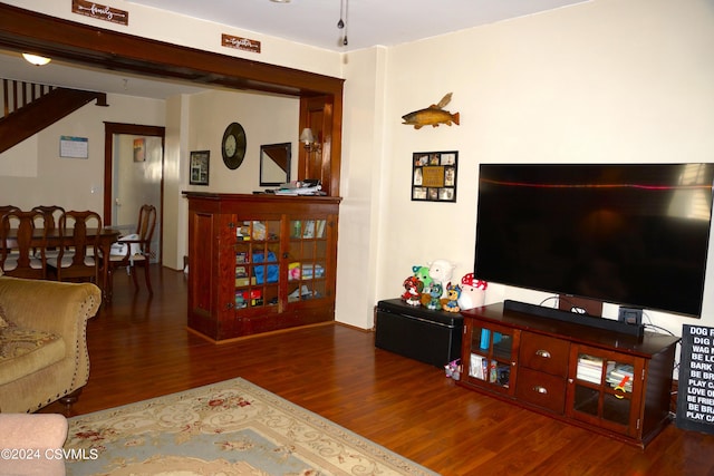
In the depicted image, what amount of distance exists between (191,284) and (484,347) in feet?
8.57

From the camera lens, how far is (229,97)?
6992 mm

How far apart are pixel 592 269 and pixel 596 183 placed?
54 centimetres

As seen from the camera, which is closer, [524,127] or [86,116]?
[524,127]

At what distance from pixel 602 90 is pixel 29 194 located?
23.5 feet

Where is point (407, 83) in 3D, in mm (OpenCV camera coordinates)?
(459, -1403, 4793)

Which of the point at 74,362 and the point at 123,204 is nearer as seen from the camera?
the point at 74,362

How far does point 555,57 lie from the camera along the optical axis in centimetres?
376

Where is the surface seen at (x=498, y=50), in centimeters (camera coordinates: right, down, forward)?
(109, -145, 411)

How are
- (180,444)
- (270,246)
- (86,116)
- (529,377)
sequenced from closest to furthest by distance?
(180,444)
(529,377)
(270,246)
(86,116)

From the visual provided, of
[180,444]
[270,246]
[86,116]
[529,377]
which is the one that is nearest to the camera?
[180,444]

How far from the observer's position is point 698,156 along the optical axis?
3.13 m

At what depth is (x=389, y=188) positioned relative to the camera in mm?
4996

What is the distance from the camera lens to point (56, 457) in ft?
5.40

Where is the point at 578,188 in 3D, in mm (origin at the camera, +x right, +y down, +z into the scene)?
(1419, -315, 3395)

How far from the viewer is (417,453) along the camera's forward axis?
271 cm

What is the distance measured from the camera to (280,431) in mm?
2861

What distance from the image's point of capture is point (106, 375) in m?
3.59

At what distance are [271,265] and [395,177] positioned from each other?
4.59ft

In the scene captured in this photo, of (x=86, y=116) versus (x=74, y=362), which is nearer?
(x=74, y=362)

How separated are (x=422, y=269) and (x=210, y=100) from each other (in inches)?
176

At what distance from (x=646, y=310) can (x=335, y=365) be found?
2.17 metres

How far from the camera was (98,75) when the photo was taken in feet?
21.4
